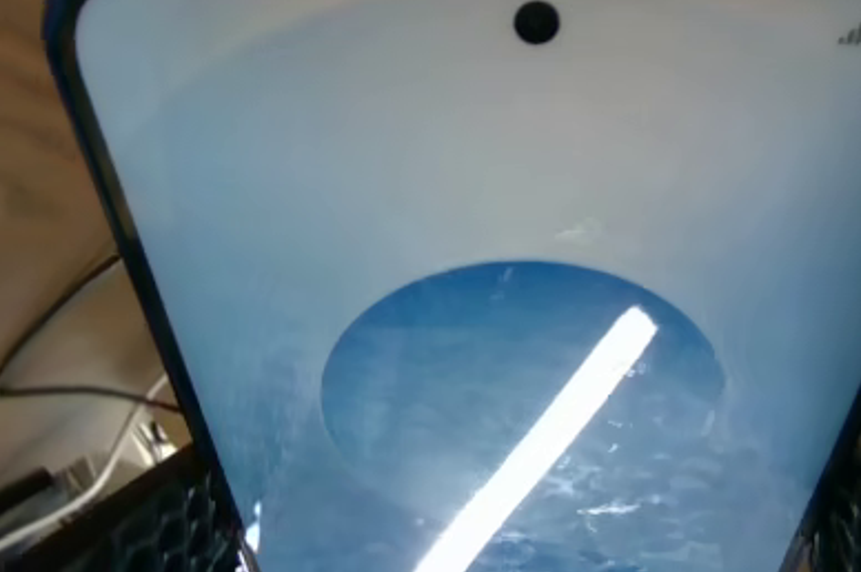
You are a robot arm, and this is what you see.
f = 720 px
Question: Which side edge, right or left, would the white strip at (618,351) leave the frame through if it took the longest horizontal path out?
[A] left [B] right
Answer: A

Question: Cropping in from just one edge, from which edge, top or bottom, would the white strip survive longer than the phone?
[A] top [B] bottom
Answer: A

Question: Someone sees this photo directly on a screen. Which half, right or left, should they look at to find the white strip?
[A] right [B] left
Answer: A

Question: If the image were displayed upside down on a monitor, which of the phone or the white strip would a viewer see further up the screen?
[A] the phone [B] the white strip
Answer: B

